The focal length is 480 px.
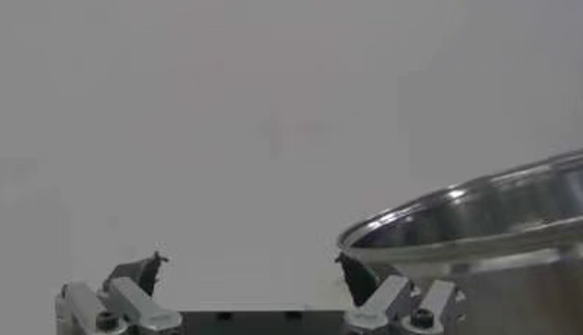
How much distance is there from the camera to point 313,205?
2.245 feet

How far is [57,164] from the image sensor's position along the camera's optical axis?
57.8cm

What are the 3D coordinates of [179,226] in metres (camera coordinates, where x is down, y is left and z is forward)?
(0.079, 0.150, 0.622)

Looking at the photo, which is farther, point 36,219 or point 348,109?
point 348,109

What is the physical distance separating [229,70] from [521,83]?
476 millimetres

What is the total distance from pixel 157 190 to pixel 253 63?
22.3 centimetres

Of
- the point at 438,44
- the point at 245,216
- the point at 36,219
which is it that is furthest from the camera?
the point at 438,44

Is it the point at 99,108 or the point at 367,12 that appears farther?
the point at 367,12

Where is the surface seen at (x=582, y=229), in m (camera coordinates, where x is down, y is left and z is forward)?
(0.027, -0.125, 0.226)

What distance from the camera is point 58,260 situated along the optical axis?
0.572m

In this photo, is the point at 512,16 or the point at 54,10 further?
the point at 512,16

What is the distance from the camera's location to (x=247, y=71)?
666 mm

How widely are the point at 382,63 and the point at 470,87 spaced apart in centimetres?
15.2

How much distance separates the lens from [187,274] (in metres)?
0.622

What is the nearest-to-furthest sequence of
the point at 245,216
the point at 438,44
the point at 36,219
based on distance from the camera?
the point at 36,219 → the point at 245,216 → the point at 438,44

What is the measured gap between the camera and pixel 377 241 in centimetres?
43.5

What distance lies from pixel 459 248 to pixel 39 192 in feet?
1.685

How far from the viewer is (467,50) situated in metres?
0.786

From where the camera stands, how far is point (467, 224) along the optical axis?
1.558 ft

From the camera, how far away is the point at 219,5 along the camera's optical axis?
0.659 metres

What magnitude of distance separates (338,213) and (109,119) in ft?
1.125

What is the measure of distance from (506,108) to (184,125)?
1.671 feet

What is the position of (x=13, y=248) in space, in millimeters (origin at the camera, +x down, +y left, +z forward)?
(102, 347, 556)
